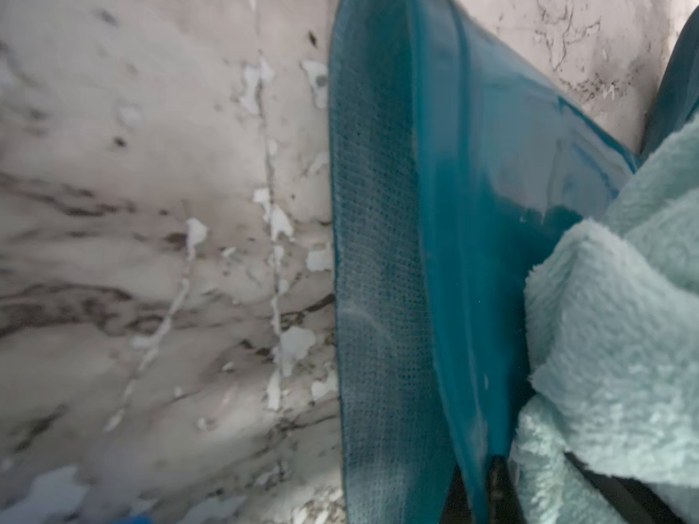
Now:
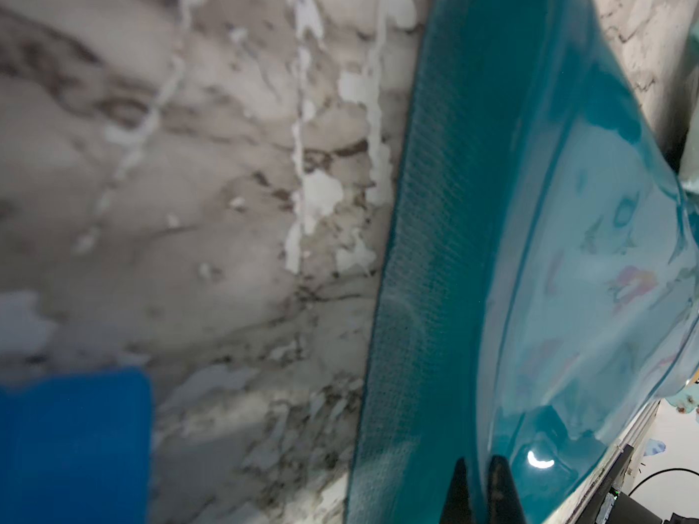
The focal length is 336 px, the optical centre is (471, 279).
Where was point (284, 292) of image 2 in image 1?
[267, 427]
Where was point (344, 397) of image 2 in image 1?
[326, 509]
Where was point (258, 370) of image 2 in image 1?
[245, 497]
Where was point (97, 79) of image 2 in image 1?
[130, 309]
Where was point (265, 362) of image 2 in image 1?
[252, 489]
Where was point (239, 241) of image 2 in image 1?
[229, 395]
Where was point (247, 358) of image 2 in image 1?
[236, 488]
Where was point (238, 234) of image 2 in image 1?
[228, 390]
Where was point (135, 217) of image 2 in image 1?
[151, 395]
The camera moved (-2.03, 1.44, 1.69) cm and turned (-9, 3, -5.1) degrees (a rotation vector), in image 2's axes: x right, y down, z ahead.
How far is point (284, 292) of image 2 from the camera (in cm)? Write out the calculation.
Same point in image 1: (267, 427)
Lens distortion: small, but non-square pixels can throw off triangulation
Depth by eye ~ 7.0 cm
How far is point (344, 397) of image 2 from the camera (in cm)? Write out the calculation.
Same point in image 1: (326, 509)
Lens distortion: small, but non-square pixels can throw off triangulation
Depth by eye ~ 9.0 cm
